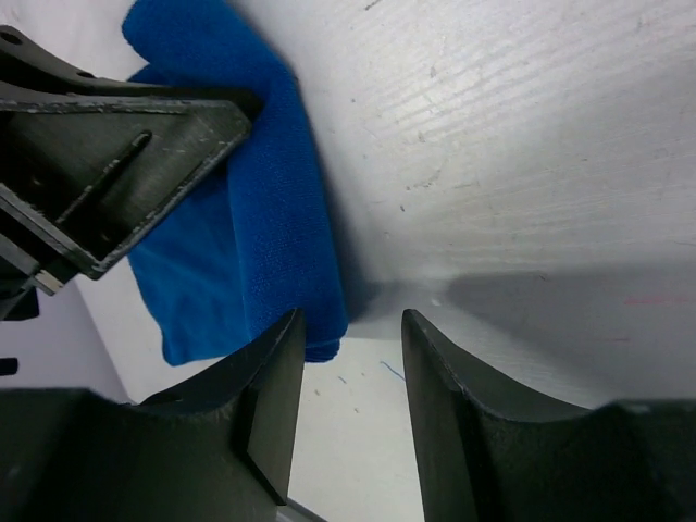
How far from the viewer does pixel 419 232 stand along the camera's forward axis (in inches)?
6.06

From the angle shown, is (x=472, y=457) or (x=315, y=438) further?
(x=315, y=438)

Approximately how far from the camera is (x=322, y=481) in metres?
0.29

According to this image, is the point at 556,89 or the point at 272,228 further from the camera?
the point at 272,228

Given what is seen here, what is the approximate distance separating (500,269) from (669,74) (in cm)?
6.5

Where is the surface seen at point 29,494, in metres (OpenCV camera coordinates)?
(-0.024, 0.017, 0.031)

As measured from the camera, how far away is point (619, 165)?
0.339 ft

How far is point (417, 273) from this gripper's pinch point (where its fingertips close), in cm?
3.1

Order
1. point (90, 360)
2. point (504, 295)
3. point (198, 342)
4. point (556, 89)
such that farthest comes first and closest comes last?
point (90, 360) > point (198, 342) > point (504, 295) > point (556, 89)

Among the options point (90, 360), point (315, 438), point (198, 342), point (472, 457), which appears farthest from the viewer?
point (90, 360)

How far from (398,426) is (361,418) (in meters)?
0.03

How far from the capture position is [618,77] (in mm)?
97

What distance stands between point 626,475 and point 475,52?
11.4 cm

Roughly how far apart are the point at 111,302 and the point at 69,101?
1.543ft

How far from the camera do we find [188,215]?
0.793 ft

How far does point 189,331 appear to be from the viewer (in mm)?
308

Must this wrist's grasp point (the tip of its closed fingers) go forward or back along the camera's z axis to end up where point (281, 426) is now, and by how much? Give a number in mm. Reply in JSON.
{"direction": "back", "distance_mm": 42}

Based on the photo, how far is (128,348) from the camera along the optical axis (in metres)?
0.58

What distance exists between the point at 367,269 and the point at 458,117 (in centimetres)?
7.5

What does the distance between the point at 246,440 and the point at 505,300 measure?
0.313 ft

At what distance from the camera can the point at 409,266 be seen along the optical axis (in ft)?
0.54

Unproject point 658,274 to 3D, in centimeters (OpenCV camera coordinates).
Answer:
(7.5, 0.2, 10.6)

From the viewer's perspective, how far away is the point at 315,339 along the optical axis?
0.563ft

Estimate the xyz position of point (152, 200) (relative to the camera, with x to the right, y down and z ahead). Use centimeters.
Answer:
(-7.8, -2.6, 16.3)

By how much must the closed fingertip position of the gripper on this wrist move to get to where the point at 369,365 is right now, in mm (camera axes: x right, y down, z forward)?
(7, 29, 55)

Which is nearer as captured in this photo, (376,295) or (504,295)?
(504,295)

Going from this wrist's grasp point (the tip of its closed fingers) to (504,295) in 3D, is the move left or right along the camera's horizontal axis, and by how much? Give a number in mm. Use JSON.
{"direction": "right", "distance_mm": 49}
